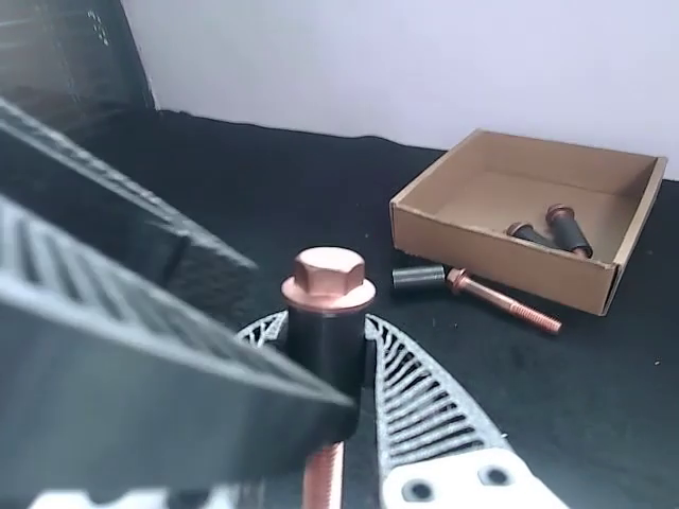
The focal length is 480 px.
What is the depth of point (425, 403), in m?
0.095
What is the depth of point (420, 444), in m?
0.085
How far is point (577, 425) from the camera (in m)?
0.234
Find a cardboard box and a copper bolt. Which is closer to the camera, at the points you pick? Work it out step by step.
Cardboard box: at (495, 180), depth ~ 43.4 cm
Copper bolt: at (460, 281), depth ~ 31.2 cm
Depths: 31.2 < 43.4
Answer: copper bolt
